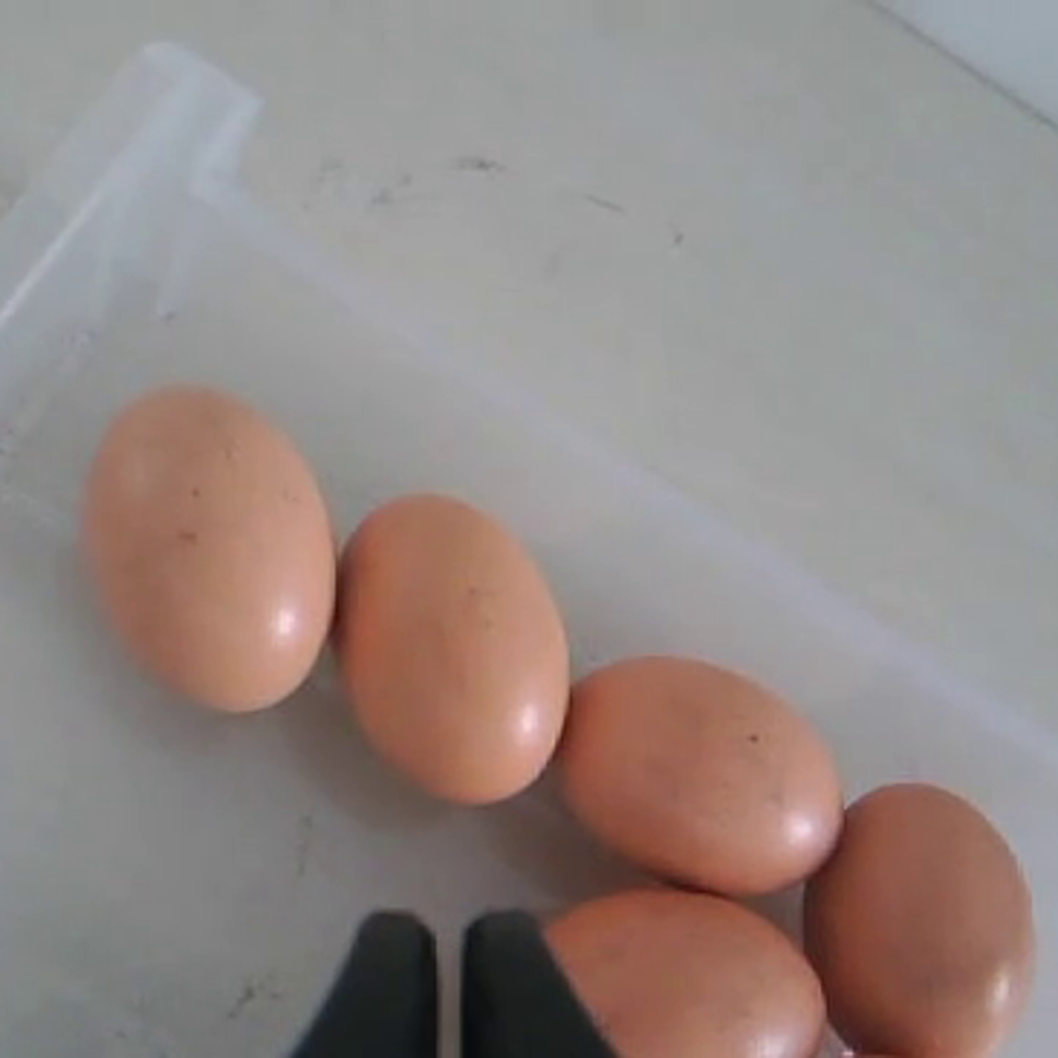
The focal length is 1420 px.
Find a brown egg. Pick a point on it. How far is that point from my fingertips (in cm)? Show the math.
Where the fingertips would meet: pixel (466, 1017), depth ≈ 12.0 cm
Brown egg: pixel (209, 550), depth ≈ 23.7 cm
Forward = object depth − fingertip depth = 23.7 − 12.0 = 11.7 cm
Right of the fingertips ≈ -4.3 cm
Down from the fingertips ≈ -4.7 cm
Total distance = √(forward² + right² + down²) = √(11.7² + (-4.3)² + (-4.7)²) = 13.3 cm
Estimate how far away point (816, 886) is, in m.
0.28
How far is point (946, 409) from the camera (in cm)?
36.3
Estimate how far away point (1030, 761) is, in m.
0.34
